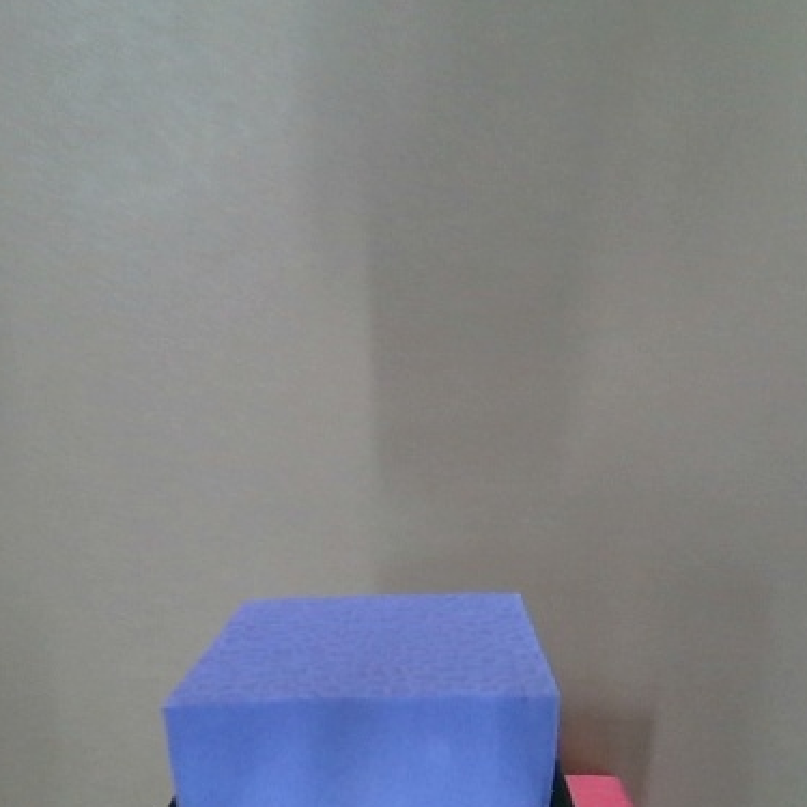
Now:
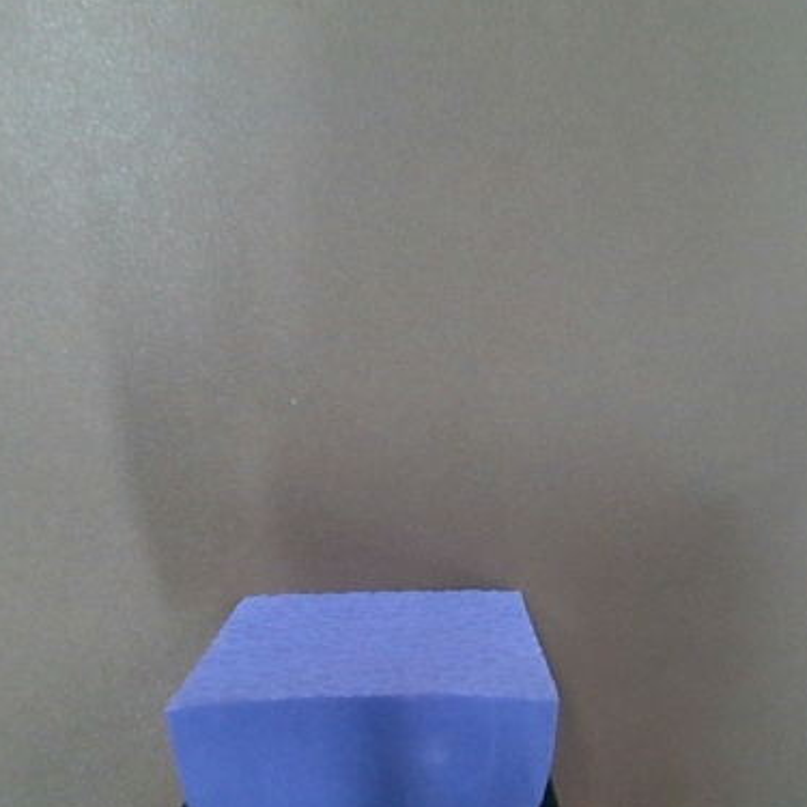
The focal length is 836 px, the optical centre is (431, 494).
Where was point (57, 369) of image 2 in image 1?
[396, 491]
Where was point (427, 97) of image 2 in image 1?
[625, 361]
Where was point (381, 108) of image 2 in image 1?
[599, 365]
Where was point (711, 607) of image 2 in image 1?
[746, 659]
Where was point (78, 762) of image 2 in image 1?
hidden
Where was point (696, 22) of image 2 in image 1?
[780, 332]
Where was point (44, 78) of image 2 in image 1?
[416, 333]
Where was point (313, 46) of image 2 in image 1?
[566, 328]
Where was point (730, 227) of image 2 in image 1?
[785, 444]
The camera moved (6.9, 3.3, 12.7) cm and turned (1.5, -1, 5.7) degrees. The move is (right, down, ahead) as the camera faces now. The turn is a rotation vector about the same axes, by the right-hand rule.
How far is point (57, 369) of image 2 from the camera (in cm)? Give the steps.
Same point in image 1: (396, 491)
Lens distortion: small
With the camera's turn undone = (396, 491) rotated by (-1.5, 1, -5.7) degrees = (412, 516)
Disparity in x = 412 - 57 = 355 px
Pixels from centre = 412 - 431 = -19 px
Depth = (focal length · move right - pixels from centre · move ahead) / disparity = (836 · 6.9 - (-19) · 12.7) / 355 = (5768.4 - (-241.3)) / 355 = 6009.7 / 355 = 16.9 cm
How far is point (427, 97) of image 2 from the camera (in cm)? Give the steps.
Same point in image 1: (625, 361)
Lens distortion: small
With the camera's turn undone = (625, 361) rotated by (-1.5, 1, -5.7) degrees = (626, 364)
Disparity in y = 364 - 97 = 267 px
Pixels from centre = 364 - 494 = -130 px
Depth = (focal length · move down - pixels from centre · move ahead) / disparity = (836 · 3.3 - (-130) · 12.7) / 267 = (2758.8 - (-1651)) / 267 = 4409.8 / 267 = 16.5 cm
